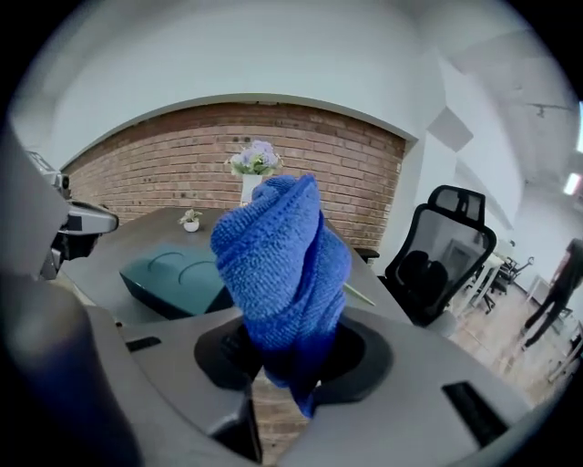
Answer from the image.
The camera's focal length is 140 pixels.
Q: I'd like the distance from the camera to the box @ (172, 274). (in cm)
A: Roughly 20 cm
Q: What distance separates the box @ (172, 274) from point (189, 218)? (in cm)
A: Roughly 37 cm
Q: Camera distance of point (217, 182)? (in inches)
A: Roughly 31 in
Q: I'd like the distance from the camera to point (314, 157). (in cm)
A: Roughly 76 cm
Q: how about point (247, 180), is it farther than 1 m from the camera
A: No
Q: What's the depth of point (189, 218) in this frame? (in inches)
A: Roughly 19 in
